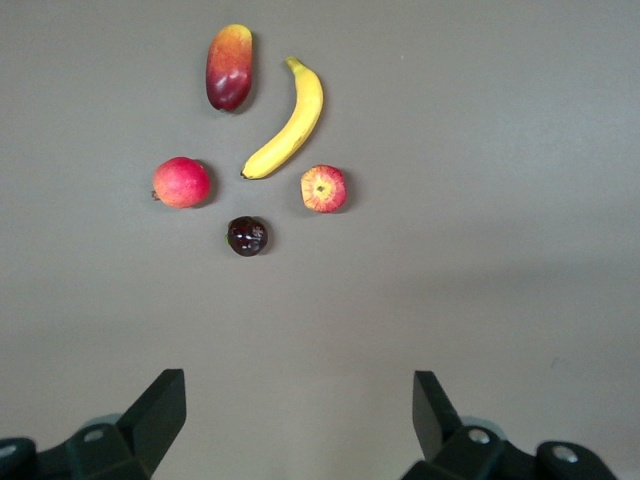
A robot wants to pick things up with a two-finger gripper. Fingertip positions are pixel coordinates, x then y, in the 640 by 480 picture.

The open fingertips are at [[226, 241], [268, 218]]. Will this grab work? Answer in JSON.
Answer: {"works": true}

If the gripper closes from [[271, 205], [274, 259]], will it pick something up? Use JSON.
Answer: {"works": false, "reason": "slips"}

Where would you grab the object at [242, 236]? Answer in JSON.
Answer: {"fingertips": [[240, 210], [259, 259]]}

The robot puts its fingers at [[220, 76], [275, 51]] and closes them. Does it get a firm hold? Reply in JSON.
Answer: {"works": false, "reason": "finger_hits_object"}

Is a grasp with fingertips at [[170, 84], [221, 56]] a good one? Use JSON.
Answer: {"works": false, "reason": "finger_hits_object"}

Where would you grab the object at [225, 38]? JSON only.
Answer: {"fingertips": [[203, 70], [259, 71]]}

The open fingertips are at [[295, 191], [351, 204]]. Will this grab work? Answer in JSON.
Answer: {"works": true}

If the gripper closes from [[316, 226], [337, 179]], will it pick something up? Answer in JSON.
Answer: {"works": false, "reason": "finger_hits_object"}

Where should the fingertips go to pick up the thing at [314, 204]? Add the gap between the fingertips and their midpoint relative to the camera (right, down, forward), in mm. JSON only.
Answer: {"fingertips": [[316, 218], [333, 160]], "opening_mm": 88, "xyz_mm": [2, -80, 569]}

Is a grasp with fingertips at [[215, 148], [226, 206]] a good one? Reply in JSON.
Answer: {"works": false, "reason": "misses"}

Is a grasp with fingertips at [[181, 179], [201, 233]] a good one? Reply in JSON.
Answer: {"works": false, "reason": "finger_hits_object"}

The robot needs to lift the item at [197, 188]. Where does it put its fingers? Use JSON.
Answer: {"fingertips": [[182, 212], [185, 152]]}

